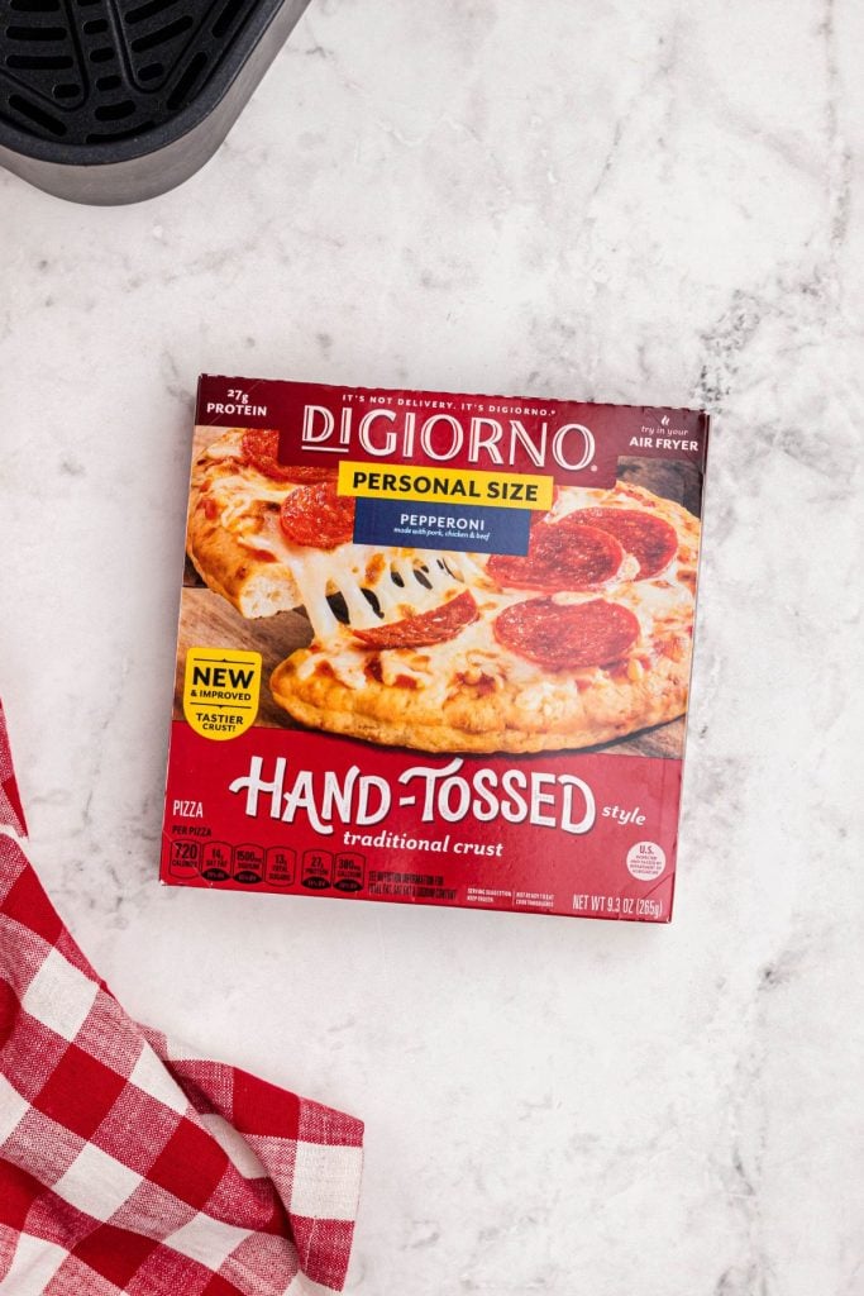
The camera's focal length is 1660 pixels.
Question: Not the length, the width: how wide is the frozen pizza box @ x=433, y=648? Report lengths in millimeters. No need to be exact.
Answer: 208 millimeters.

